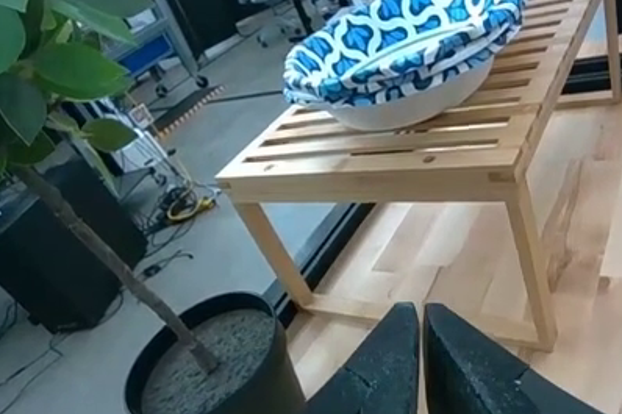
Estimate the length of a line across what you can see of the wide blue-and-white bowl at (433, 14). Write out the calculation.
True span: about 17.0 cm
Edge pixels: (284, 82), (524, 2)
Span in pixels = sqrt((524 - 284)^2 + (82 - 2)^2) = 253 px
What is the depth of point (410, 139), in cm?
34.9
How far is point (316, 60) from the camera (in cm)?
41.2
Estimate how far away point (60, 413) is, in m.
1.93
